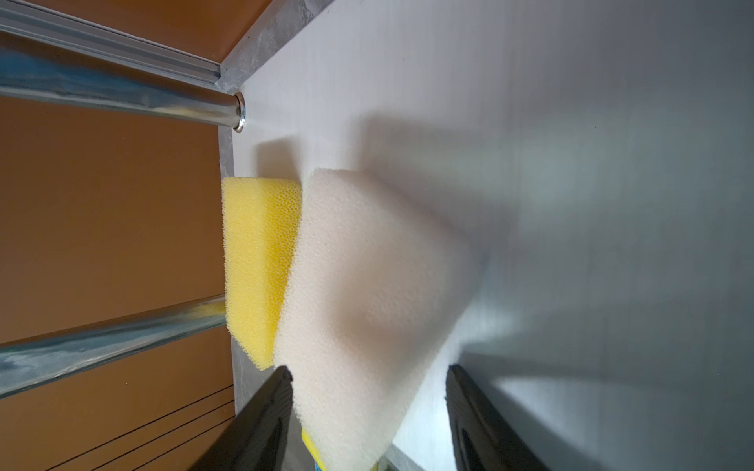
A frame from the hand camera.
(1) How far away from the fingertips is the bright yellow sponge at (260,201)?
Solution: 10 cm
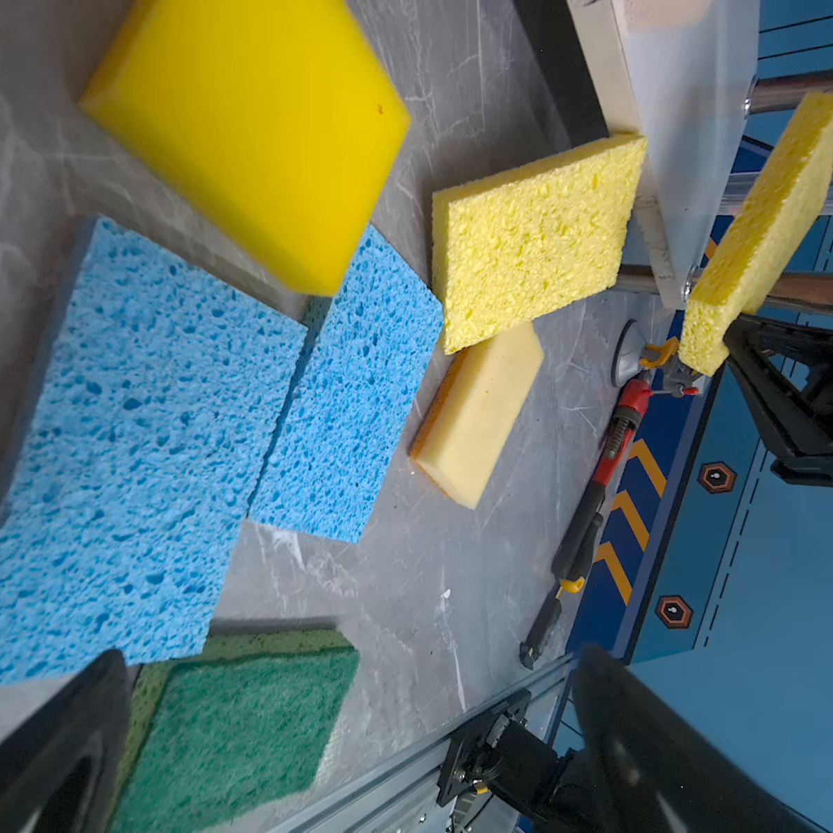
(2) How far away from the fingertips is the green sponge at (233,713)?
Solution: 12 cm
